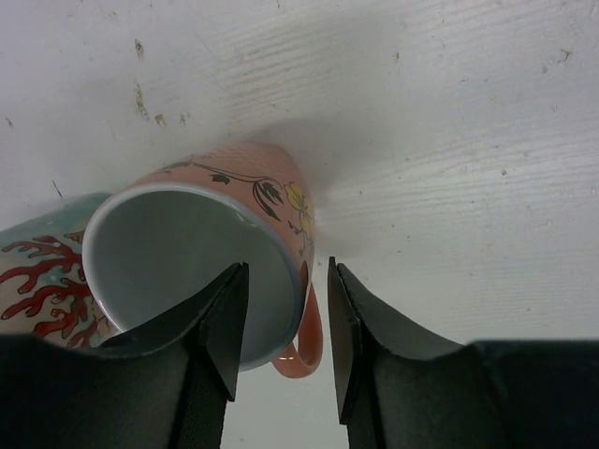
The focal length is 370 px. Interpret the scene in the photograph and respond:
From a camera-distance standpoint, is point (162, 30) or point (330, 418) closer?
point (162, 30)

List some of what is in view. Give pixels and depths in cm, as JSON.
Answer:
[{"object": "pinkish cup", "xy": [220, 225], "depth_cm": 19.4}, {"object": "large beige mug", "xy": [37, 271], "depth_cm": 16.3}]

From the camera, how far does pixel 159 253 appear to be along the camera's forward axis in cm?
16.4

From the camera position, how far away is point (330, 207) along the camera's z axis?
0.713 ft

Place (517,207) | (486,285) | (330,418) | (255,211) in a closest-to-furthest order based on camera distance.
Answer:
(255,211) < (517,207) < (486,285) < (330,418)

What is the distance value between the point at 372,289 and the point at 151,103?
176 mm

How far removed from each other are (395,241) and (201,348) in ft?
0.516

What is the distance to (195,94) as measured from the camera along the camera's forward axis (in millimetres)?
202

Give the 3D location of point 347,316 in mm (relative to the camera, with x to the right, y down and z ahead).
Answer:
(11, 23, 93)

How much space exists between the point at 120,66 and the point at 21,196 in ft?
0.428

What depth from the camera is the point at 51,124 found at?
0.226 meters

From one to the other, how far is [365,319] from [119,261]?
0.106m

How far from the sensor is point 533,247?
206 millimetres

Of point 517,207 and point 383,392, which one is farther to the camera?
point 517,207

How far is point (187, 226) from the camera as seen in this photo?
0.591 feet

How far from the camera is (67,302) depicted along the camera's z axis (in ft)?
0.546

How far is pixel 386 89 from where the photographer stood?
183 millimetres

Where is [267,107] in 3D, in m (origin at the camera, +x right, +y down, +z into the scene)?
(-0.021, -0.065, 0.198)
